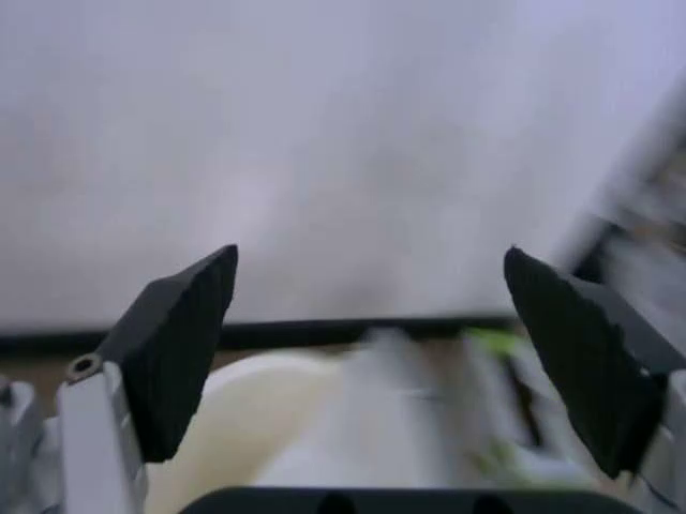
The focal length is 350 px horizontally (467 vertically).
<question>Is the point at <595, 28> nearer to the camera than the point at <507, 178>, or the other way round?</question>
<answer>The point at <595, 28></answer>
<question>What's the depth of the point at <63, 51> in this frame?</question>
<answer>Approximately 0.31 m</answer>
<question>Measure how far the point at <250, 295> and the point at <595, 28> are from each other.</question>
<answer>Approximately 0.55 m</answer>
